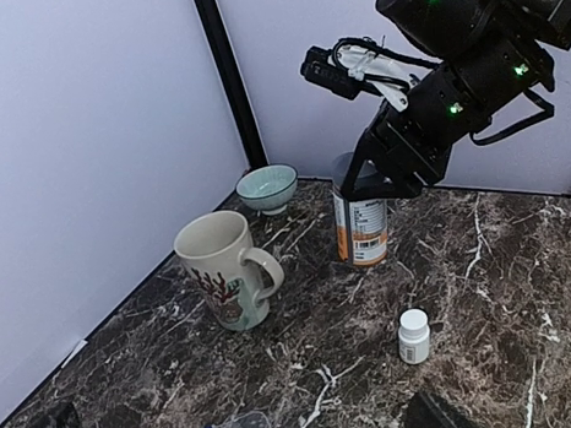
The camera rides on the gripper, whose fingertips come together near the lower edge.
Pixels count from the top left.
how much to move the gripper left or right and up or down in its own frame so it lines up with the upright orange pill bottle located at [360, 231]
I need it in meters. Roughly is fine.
0.11 m right, then 0.10 m down.

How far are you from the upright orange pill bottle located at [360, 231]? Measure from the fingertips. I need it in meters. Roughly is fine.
About 0.33 m.

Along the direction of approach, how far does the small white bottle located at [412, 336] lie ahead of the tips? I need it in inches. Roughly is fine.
About 9 in.

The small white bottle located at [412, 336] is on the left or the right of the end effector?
Right.

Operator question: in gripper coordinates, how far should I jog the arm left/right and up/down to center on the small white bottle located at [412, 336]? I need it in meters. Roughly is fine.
0.17 m right, then 0.19 m down.

